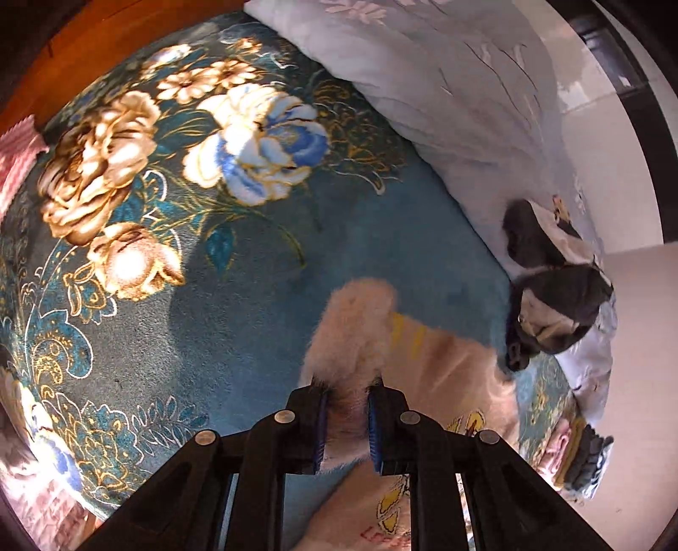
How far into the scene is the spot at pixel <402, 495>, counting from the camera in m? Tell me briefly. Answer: It's about 0.310 metres away.
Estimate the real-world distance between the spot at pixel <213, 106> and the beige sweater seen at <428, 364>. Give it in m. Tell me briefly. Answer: They're about 0.475 metres apart.
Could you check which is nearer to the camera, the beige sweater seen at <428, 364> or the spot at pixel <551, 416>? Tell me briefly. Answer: The nearer one is the beige sweater seen at <428, 364>.
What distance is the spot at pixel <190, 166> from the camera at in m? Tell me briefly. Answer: Depth: 0.253 metres.
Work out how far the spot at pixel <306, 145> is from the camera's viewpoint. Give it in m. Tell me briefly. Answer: 0.312 metres from the camera.
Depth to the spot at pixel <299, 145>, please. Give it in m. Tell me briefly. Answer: I'd say 0.307 metres.
